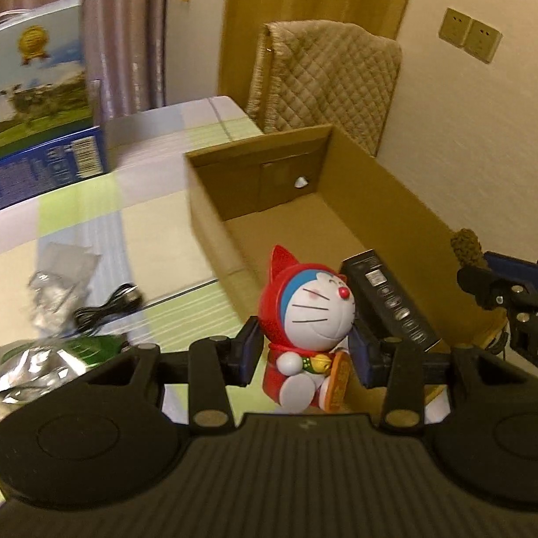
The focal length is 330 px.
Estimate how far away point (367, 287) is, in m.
0.325
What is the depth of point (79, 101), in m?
0.351
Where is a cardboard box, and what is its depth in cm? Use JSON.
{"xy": [247, 206], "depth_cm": 44.9}
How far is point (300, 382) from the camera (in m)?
0.124
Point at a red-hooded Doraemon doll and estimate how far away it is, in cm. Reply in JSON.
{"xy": [308, 307], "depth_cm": 12.7}
